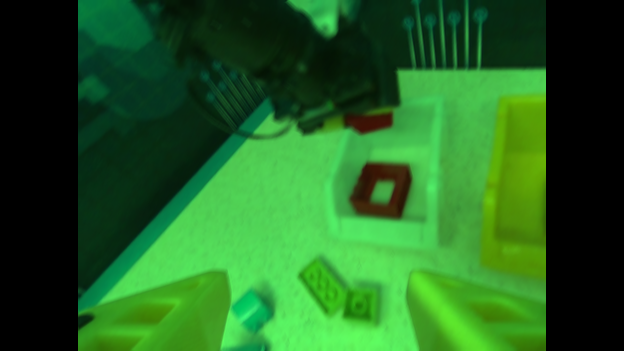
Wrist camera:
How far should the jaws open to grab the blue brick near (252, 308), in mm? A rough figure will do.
About 41 mm

